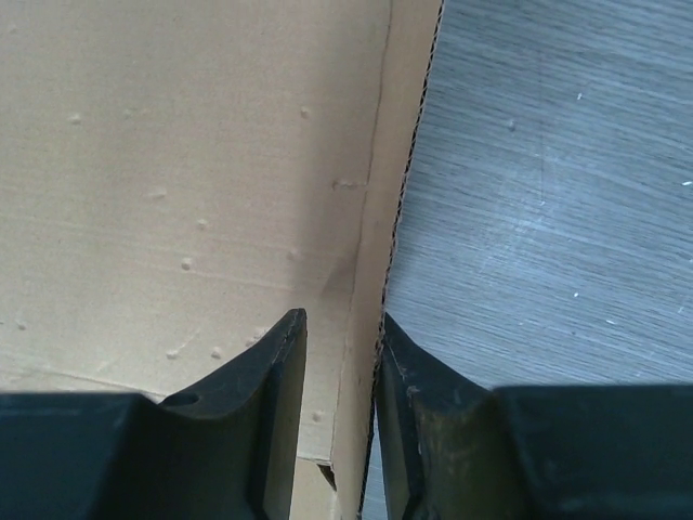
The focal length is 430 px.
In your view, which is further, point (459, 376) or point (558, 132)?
point (558, 132)

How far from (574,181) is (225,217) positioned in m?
0.14

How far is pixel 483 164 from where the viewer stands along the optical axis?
0.17 m

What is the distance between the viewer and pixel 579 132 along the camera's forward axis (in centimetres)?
15.5

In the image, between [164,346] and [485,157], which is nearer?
[485,157]

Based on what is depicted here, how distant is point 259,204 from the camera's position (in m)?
0.18

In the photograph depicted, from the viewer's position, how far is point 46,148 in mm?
170

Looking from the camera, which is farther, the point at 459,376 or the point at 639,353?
the point at 639,353

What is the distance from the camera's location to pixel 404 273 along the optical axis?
19.4cm

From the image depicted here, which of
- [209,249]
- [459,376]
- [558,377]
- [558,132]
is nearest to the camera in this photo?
[459,376]

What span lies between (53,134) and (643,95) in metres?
0.22

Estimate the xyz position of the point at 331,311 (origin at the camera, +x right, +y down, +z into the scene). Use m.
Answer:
(-0.004, 0.021, 0.194)

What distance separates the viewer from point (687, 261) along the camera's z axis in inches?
6.71

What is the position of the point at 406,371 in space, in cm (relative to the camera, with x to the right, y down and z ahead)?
(1.4, 2.2, 8.9)

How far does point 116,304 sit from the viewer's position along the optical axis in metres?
0.19

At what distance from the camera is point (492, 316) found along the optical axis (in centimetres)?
19.7

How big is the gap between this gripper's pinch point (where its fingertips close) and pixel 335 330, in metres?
0.05

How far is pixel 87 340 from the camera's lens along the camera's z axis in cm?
19.9

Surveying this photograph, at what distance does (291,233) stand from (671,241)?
15.3 cm

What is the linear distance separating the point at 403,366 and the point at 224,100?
12.3 cm

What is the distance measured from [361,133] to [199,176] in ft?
0.22

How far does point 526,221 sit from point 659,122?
5.5 centimetres

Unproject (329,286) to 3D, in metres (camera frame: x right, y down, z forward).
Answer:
(-0.005, 0.010, 0.188)

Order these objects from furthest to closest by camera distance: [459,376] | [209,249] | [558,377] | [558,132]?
[558,377], [209,249], [558,132], [459,376]

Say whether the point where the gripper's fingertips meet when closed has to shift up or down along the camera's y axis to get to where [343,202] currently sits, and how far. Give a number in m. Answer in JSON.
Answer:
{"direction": "up", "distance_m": 0.044}

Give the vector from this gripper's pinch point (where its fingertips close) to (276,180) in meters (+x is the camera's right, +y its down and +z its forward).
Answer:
(-0.024, -0.052, 0.023)

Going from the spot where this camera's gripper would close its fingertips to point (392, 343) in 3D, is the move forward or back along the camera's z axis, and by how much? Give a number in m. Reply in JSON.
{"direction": "back", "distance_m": 0.043}
